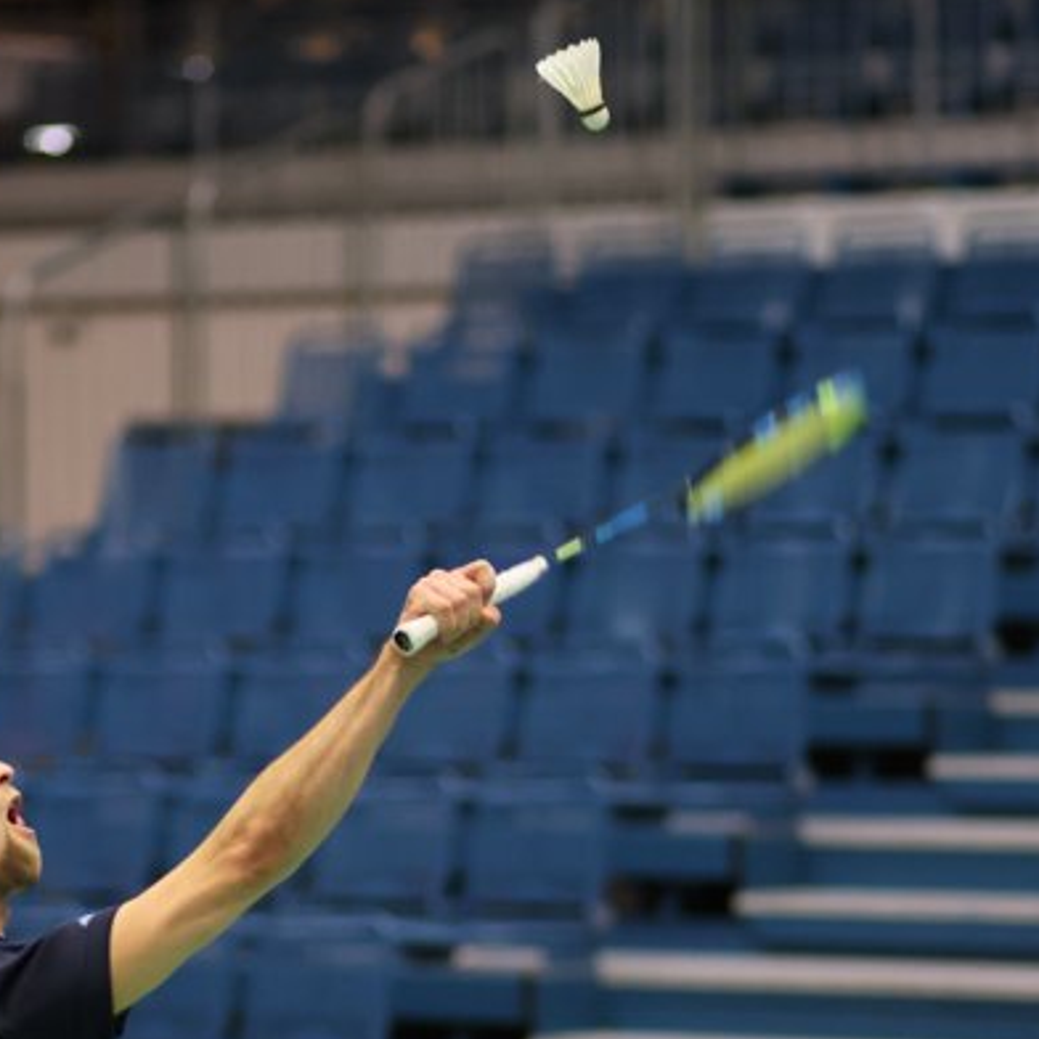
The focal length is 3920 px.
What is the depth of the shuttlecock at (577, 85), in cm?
509.0
